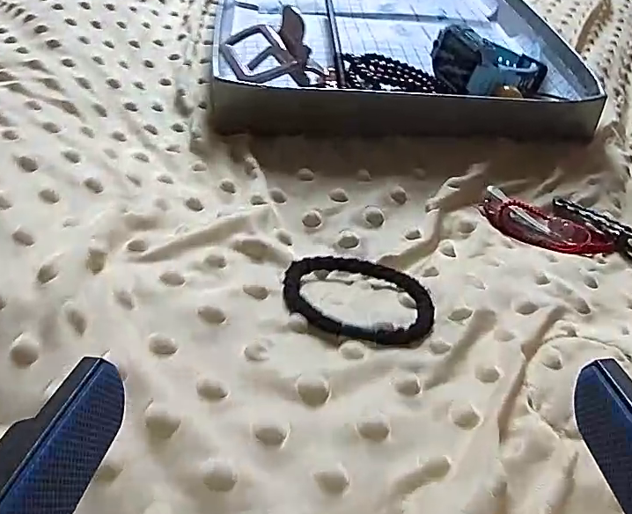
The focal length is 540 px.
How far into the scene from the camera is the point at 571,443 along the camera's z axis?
0.501 feet

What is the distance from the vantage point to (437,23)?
425 millimetres

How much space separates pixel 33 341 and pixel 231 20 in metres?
0.32

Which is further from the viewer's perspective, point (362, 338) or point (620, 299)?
point (620, 299)

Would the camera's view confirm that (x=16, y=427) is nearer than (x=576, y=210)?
Yes

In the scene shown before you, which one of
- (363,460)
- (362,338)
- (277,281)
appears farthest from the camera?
(277,281)

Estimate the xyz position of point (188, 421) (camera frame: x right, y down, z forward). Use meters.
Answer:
(-0.036, 0.046, 0.146)

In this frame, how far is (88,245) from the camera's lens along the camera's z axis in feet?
0.60

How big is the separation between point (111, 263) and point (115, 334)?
32mm

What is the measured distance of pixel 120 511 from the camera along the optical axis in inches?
4.74

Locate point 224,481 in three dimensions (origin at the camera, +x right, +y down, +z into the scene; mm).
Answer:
(-24, 59, 133)

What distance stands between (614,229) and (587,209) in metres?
0.02

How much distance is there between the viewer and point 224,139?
0.28 metres

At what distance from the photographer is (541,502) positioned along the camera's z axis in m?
0.14

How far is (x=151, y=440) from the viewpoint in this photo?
0.14 metres

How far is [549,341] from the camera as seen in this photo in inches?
7.55

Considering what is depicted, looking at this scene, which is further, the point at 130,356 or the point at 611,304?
the point at 611,304

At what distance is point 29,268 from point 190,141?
0.452ft

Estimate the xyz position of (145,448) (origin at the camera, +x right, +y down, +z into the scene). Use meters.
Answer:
(-0.046, 0.052, 0.136)

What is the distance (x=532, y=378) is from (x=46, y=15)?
0.35 metres

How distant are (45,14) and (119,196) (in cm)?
18.5

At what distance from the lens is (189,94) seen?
315 mm

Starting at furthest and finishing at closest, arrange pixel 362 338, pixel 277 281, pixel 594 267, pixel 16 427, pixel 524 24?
1. pixel 524 24
2. pixel 594 267
3. pixel 277 281
4. pixel 362 338
5. pixel 16 427
